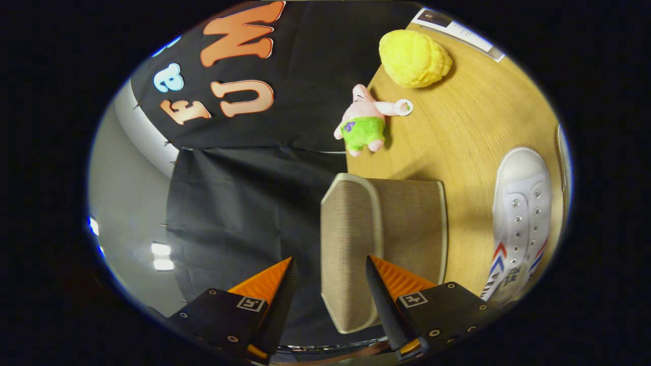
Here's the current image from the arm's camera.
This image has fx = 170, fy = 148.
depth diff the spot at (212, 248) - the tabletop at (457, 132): 0.630 m
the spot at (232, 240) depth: 0.877 m
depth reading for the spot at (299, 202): 1.010 m
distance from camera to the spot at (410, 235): 0.200 m
